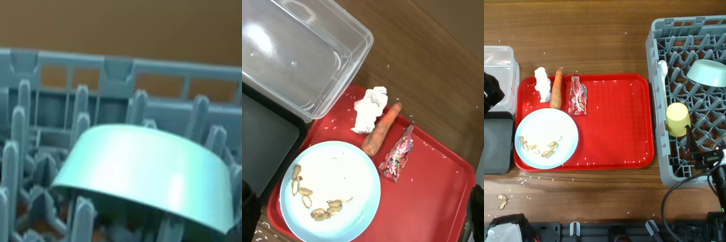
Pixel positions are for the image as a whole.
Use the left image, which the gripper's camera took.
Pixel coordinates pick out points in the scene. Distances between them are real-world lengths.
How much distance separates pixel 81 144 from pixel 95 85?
0.179 metres

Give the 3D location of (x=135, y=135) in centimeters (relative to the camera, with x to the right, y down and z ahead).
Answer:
(0.7, 0.8, 28.7)

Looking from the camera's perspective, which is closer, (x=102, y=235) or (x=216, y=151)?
(x=102, y=235)

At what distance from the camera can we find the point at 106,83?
0.467 meters

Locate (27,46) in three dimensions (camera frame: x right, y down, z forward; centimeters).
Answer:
(-12.9, -10.3, 61.8)

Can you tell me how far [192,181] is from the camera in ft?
0.909

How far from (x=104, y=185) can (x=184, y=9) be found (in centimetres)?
39.4

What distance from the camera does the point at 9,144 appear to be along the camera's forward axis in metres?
0.323

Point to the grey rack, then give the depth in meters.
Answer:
(24, 60), 0.447 meters

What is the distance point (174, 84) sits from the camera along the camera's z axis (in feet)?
1.608

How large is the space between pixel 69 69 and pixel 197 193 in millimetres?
223

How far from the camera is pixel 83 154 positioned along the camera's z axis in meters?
0.294

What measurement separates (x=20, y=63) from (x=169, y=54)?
0.832ft

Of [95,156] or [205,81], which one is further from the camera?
[205,81]

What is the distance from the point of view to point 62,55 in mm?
455

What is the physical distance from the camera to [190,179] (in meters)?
0.277

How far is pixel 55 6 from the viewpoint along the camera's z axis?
0.594 meters

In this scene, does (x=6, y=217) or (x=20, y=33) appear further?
(x=20, y=33)
